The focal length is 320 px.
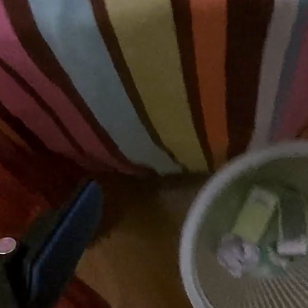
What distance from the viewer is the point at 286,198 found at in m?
0.461

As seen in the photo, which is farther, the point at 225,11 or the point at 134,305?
the point at 134,305

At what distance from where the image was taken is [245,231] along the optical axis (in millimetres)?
463

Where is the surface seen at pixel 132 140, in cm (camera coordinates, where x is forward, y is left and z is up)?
(26.9, 1.8, 1.1)

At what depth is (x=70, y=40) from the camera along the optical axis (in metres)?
0.154

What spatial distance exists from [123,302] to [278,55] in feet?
1.637

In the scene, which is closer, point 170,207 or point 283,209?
point 283,209

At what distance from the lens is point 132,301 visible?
0.524 metres

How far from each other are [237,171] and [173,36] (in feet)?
0.628

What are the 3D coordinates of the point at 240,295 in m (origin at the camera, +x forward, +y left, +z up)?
(0.397, -0.107, -0.197)

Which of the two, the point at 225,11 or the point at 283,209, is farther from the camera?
the point at 283,209

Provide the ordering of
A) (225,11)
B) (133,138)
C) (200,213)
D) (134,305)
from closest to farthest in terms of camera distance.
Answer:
(225,11)
(133,138)
(200,213)
(134,305)

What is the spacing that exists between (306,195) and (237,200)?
0.349 feet

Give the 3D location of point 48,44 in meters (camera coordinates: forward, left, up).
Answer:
(0.157, 0.058, 0.054)

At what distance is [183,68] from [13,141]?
0.548ft

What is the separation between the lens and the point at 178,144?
0.922 feet

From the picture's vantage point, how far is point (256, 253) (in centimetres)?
44.6

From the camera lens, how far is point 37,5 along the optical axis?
0.135 m

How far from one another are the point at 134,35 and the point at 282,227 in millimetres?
387

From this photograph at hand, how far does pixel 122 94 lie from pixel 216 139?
0.352 ft

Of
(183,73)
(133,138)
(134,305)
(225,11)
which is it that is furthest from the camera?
(134,305)

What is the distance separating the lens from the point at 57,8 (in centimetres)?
13.6

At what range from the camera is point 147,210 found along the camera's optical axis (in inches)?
21.46
